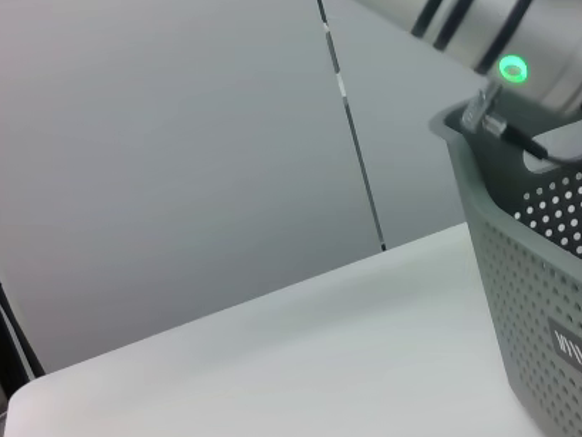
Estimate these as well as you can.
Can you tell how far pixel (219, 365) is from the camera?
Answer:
0.720 m
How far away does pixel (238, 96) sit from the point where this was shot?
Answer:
0.868 m
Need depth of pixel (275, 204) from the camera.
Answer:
0.913 m
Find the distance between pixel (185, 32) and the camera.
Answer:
0.841 m
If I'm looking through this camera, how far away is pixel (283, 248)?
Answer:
0.932 m
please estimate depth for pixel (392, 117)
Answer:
0.891 m
